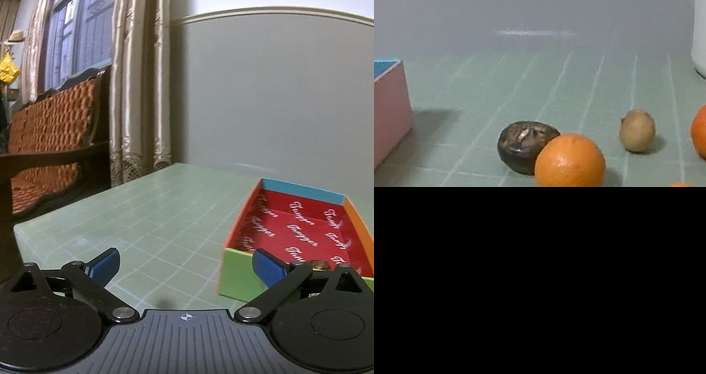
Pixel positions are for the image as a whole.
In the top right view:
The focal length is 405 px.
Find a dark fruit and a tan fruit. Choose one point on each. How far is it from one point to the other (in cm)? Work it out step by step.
Dark fruit: pixel (525, 144), depth ≈ 23.7 cm
Tan fruit: pixel (637, 130), depth ≈ 24.4 cm
Gap across the image ≈ 7.0 cm
Depth gap = 24.4 - 23.7 = 0.7 cm
Total distance = √(gap across the image² + depth gap²) = √(7.0² + 0.7²) = 7.0 cm
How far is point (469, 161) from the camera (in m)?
0.26
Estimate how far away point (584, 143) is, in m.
0.21
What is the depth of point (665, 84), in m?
0.35
